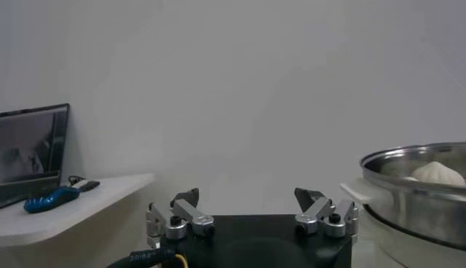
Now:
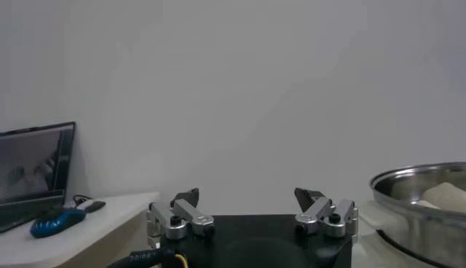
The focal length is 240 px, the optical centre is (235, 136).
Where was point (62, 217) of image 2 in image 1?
[55, 194]
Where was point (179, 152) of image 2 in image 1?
[173, 134]
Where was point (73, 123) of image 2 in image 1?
[67, 105]
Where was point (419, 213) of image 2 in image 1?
[405, 188]
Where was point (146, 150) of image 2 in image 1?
[141, 132]
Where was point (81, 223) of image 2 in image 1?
[76, 200]
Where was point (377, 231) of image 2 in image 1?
[363, 205]
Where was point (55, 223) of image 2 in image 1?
[48, 200]
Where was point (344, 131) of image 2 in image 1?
[338, 113]
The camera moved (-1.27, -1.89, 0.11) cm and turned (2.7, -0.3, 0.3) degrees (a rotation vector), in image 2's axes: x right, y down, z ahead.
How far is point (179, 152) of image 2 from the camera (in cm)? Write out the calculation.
Match in image 1: (173, 134)
Lens distortion: small
With the camera's turn undone = (173, 134) rotated by (-2.7, 0.3, -0.3) degrees = (174, 146)
Shift in y = 146 - 152 = -6 px, too small to triangulate
Estimated depth: about 67.8 cm
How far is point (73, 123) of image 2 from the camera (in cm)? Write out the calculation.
Match in image 1: (67, 105)
Lens distortion: small
With the camera's turn undone = (67, 105) rotated by (-2.7, 0.3, -0.3) degrees = (70, 117)
Shift in y = 117 - 123 = -6 px, too small to triangulate
Estimated depth: about 70.2 cm
